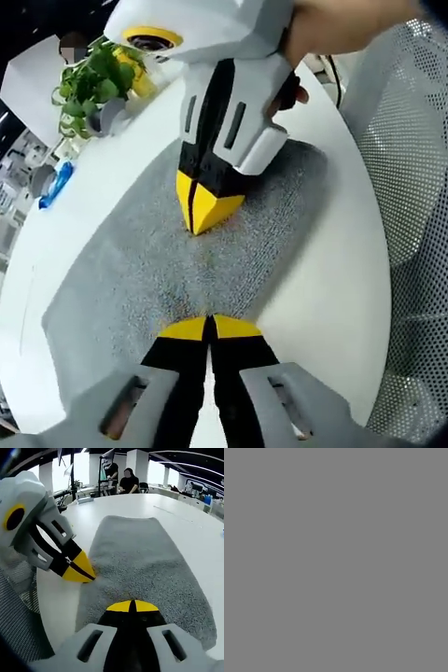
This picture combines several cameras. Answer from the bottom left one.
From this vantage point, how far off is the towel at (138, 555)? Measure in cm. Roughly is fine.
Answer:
Roughly 18 centimeters
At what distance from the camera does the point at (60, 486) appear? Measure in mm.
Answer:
Roughly 2872 millimeters
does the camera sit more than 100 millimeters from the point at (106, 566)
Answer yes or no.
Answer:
Yes
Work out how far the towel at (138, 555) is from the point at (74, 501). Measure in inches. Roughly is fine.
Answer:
Roughly 27 inches
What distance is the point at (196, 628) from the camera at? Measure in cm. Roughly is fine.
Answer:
Roughly 7 centimeters
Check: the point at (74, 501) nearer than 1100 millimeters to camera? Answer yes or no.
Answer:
Yes
